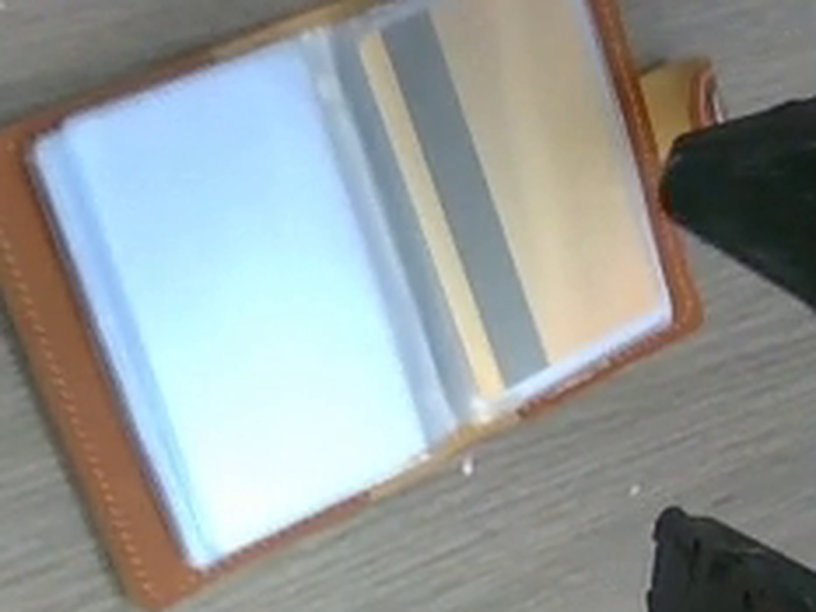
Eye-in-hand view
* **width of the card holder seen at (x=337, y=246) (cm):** 10.0
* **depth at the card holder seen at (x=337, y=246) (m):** 0.291
